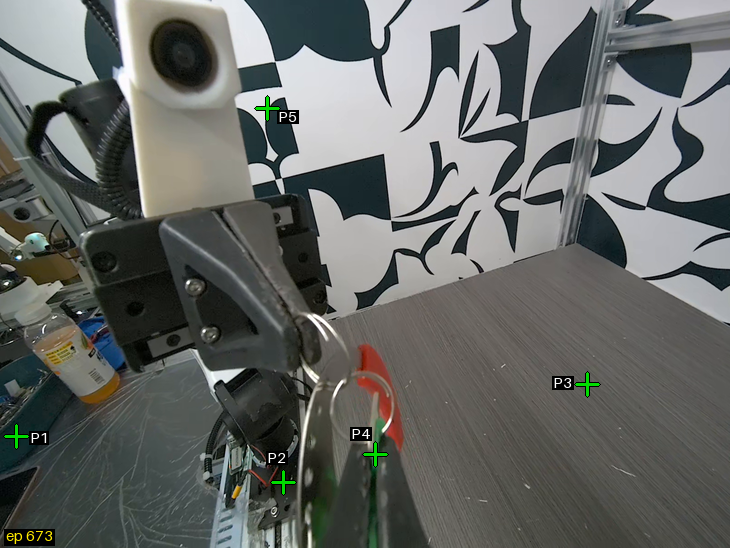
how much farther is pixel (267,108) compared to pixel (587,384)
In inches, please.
3.2

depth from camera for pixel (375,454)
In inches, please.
3.3

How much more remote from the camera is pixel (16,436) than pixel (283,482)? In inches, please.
3.8

